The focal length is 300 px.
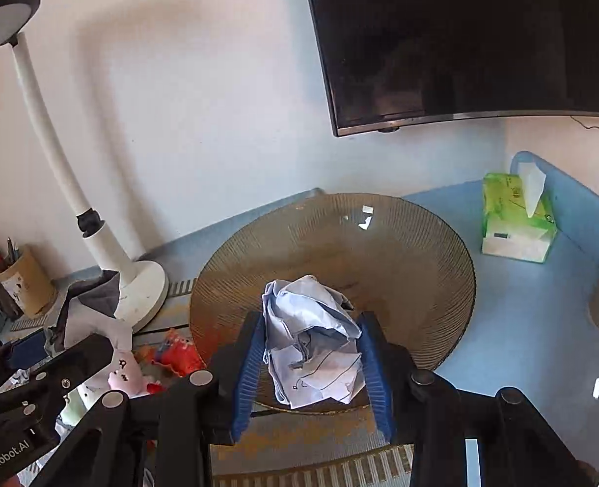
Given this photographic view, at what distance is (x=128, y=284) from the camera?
41.6cm

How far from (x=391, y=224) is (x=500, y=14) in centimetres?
30.8

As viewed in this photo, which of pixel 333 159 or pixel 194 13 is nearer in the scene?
pixel 194 13

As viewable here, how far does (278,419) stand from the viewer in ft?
0.792

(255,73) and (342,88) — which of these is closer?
(342,88)

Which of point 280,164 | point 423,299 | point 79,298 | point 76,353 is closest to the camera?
point 76,353

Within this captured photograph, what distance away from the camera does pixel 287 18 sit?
308 mm

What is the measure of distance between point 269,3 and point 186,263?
395mm

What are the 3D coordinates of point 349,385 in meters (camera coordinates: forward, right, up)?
(0.116, 0.021, -0.059)

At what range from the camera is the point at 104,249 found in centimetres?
37.6

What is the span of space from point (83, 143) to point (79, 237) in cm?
18.0

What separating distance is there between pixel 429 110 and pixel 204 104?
285 mm

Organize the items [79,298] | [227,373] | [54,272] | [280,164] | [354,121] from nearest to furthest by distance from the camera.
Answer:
[227,373] → [79,298] → [354,121] → [280,164] → [54,272]

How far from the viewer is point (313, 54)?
341mm

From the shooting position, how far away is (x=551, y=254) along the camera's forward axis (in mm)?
309

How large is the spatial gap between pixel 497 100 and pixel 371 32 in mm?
185

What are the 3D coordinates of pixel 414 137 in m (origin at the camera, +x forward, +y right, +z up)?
(0.425, 0.178, 0.164)

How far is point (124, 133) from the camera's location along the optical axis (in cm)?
36.4

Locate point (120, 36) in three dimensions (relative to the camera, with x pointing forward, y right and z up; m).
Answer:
(0.281, -0.242, 0.276)

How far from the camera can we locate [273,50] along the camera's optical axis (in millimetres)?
332

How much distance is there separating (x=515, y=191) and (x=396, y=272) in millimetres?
220

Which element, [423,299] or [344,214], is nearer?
[423,299]

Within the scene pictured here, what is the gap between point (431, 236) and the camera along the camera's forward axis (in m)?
0.280
